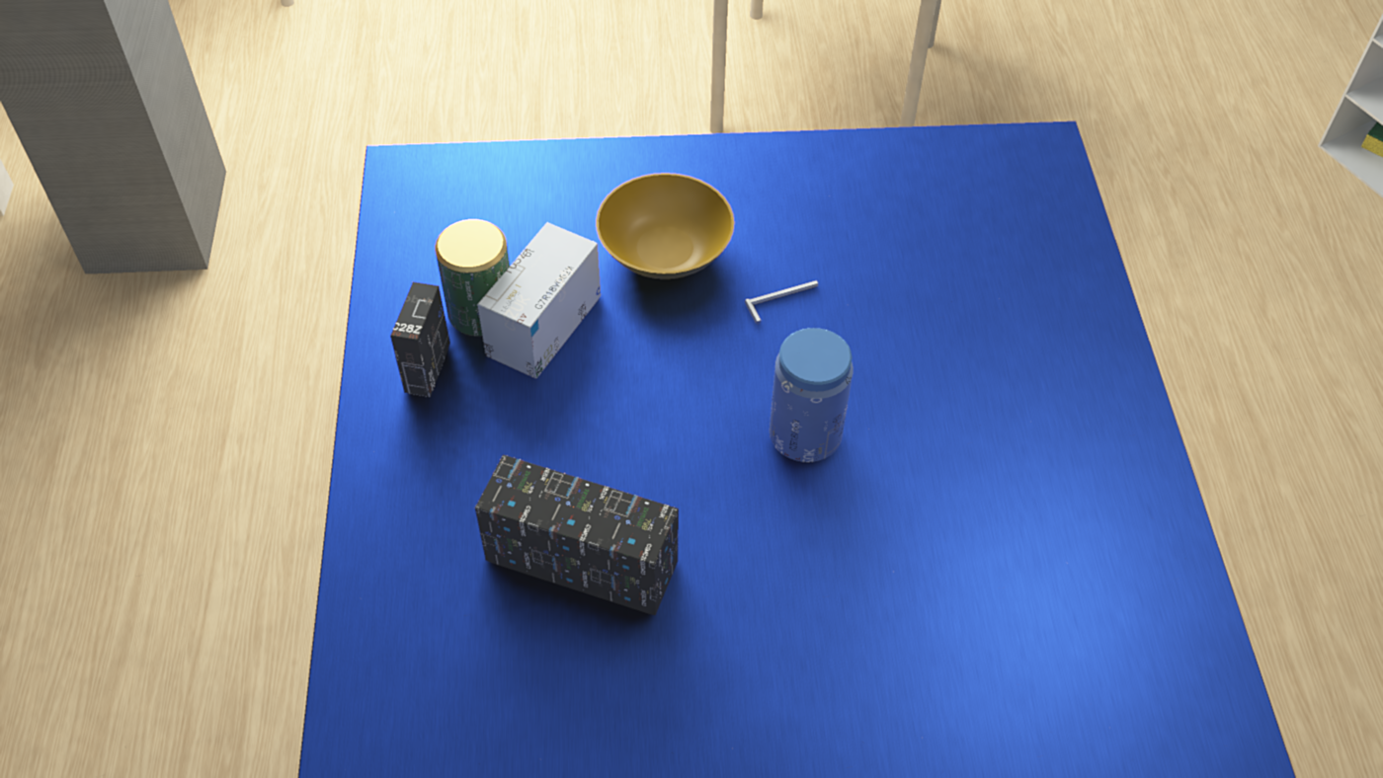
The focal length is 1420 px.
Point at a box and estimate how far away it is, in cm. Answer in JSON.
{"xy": [540, 299], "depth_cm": 144.2}
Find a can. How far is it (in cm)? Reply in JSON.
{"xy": [469, 269], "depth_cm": 143.4}
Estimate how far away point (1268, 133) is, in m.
2.913
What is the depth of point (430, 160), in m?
1.684
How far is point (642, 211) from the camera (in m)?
1.617
